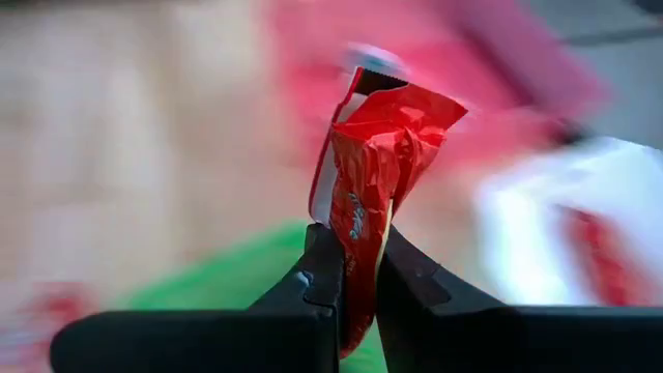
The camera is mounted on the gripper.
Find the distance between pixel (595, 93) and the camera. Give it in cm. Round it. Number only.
27
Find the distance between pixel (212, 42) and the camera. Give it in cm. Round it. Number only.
36
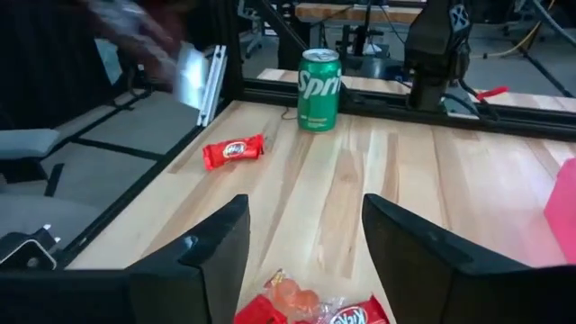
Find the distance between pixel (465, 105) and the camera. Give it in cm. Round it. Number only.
48
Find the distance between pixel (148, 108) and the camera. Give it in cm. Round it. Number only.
248
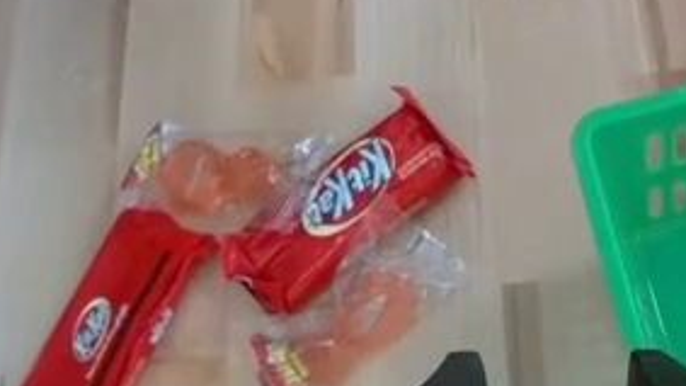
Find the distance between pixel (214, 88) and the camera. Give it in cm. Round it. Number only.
29
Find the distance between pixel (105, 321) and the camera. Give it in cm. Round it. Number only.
26
